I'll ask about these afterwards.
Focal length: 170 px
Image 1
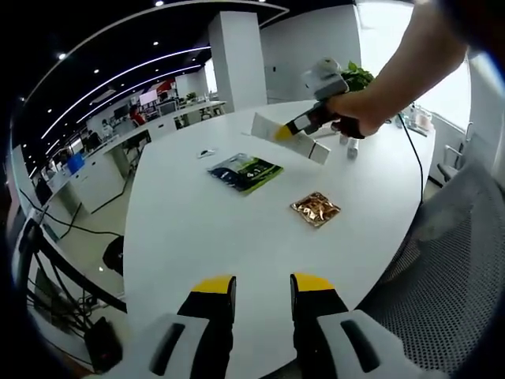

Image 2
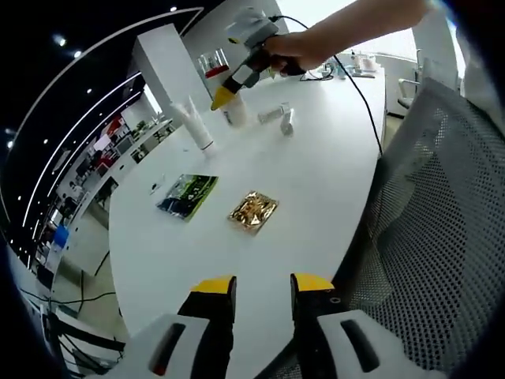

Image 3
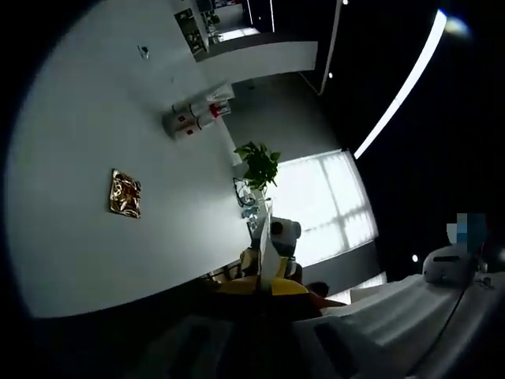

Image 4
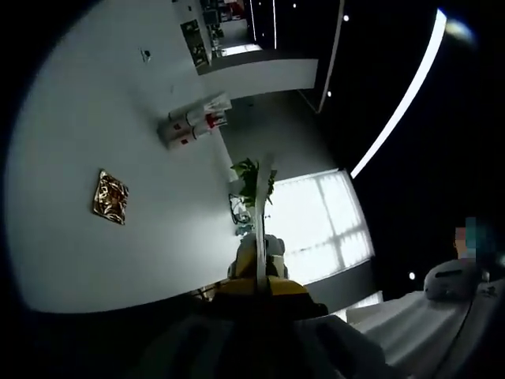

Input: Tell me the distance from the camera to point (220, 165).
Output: 1.067m
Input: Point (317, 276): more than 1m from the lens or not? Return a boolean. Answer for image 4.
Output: true
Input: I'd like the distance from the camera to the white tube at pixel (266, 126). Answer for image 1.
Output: 0.340m
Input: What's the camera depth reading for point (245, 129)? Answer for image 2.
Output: 0.480m
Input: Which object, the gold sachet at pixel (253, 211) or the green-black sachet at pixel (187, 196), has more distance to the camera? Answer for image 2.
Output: the green-black sachet
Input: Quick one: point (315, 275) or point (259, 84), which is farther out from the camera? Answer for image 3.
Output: point (259, 84)
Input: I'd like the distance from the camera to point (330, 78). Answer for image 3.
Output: 2.478m
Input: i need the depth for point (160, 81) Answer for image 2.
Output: 1.749m
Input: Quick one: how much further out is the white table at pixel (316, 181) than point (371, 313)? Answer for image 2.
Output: 0.142m
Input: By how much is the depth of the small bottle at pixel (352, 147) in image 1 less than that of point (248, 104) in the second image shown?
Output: 0.319m
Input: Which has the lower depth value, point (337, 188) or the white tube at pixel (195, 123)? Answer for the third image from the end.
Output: point (337, 188)
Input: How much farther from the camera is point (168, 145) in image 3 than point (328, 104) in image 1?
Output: 0.118m
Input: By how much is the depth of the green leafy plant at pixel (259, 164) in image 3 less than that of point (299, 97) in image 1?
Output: 1.518m
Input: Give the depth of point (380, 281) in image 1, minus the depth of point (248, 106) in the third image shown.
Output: -2.829m
